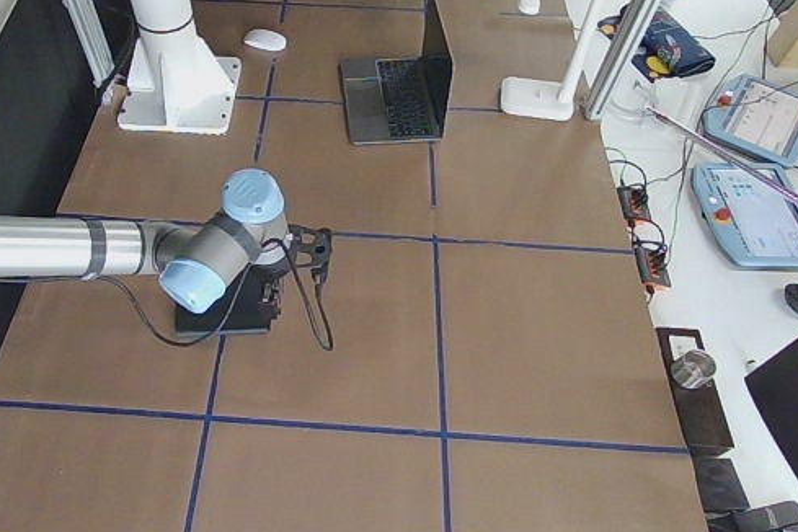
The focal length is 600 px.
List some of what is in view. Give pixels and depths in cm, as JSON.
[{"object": "white computer mouse", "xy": [255, 38], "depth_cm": 159.0}, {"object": "navy space pattern pouch", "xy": [668, 48], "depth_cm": 172.3}, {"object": "metal cup", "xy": [691, 369], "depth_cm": 108.2}, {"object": "white desk lamp", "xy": [521, 97], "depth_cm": 145.2}, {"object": "black box under cup", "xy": [704, 423], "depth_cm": 105.7}, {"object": "orange black adapter box", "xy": [635, 203], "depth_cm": 137.9}]
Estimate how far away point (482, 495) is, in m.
0.95
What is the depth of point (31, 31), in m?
1.28
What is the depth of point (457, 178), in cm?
133.5
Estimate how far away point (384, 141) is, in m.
1.39
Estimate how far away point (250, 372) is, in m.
1.07
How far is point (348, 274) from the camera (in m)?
1.19
